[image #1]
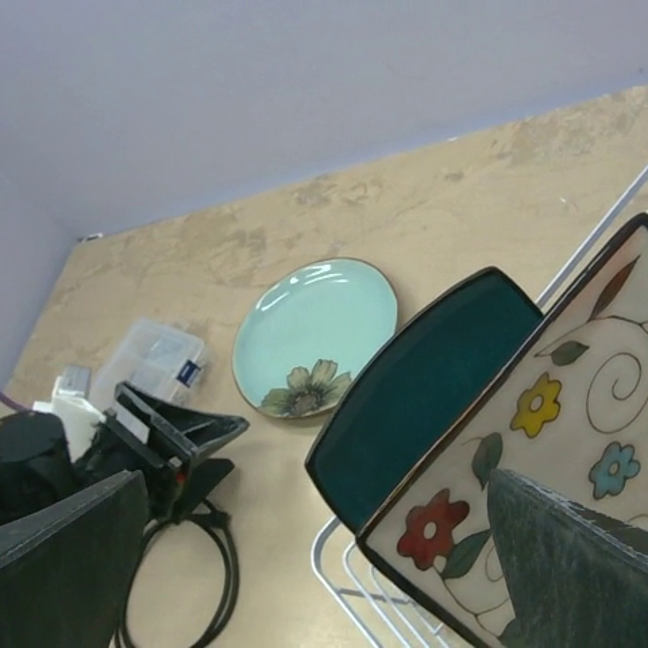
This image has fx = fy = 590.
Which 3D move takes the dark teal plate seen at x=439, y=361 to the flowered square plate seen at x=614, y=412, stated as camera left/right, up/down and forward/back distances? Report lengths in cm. 9cm to the right, 3cm down and 4cm back
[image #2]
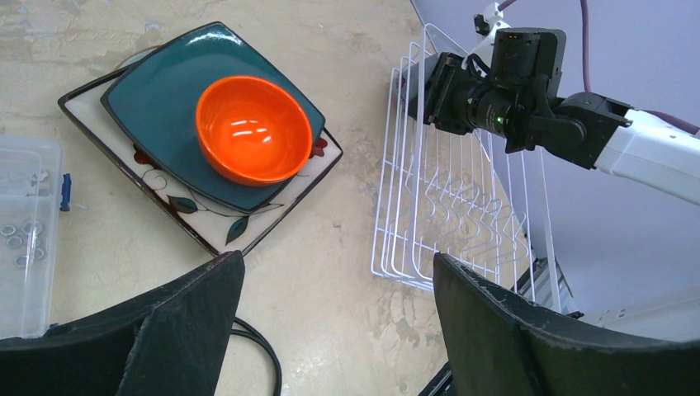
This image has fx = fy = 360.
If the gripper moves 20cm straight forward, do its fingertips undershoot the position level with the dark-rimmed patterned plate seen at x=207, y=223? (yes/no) no
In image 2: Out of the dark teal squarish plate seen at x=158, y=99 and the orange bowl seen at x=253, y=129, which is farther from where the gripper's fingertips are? the dark teal squarish plate
